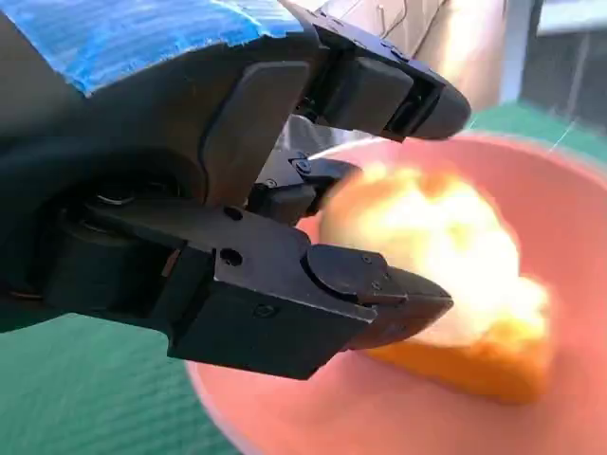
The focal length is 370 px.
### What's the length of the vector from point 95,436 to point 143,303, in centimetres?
21.6 centimeters.

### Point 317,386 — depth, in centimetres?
20.1 centimeters.

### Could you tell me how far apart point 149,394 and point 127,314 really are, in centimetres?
20.6 centimeters.

